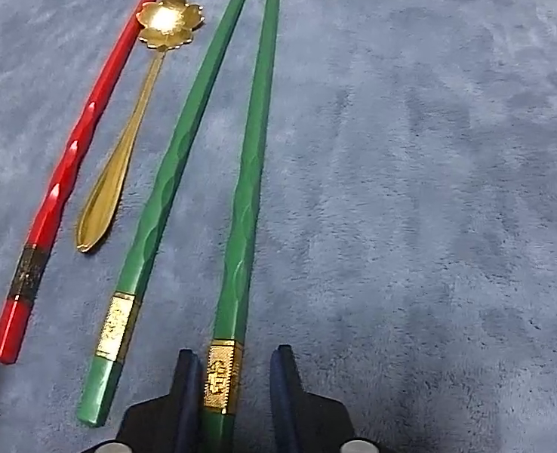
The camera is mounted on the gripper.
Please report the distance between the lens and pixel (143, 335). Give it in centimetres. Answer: 12.8
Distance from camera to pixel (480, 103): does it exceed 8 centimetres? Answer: Yes
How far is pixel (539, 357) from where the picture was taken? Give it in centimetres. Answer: 11.9
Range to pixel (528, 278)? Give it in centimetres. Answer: 13.0
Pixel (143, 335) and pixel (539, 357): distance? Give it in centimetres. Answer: 11.7
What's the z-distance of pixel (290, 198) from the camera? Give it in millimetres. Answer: 146
